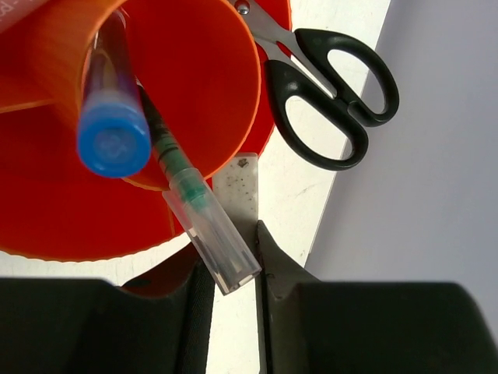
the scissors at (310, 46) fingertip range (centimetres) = 9.1
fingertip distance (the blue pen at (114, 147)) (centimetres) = 9.0
